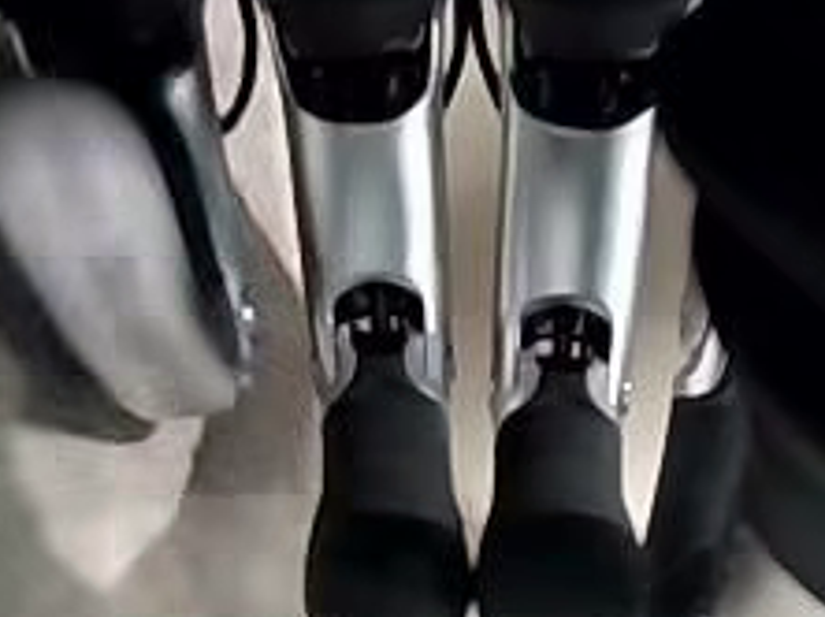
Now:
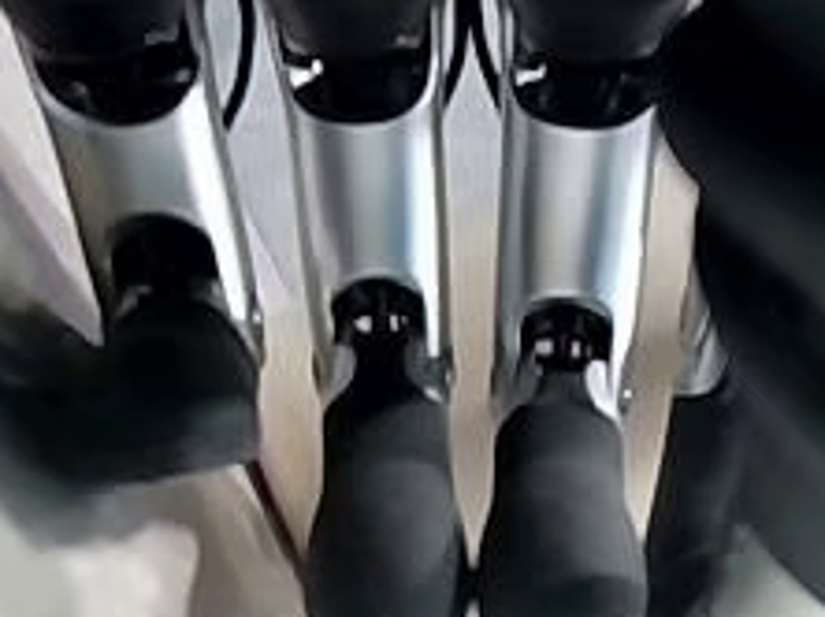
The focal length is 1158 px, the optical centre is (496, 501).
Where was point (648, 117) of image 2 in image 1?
on the gripper
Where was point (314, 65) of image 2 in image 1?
on the gripper
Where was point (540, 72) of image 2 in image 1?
on the gripper
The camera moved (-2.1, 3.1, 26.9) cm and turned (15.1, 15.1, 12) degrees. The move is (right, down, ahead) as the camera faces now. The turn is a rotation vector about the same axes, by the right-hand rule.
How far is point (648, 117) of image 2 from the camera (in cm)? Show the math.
Match in image 1: it moves with the camera, so can't triangulate
Estimated depth ≈ 12.3 cm
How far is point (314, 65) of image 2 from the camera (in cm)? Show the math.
Match in image 1: it moves with the camera, so can't triangulate
Estimated depth ≈ 12.6 cm
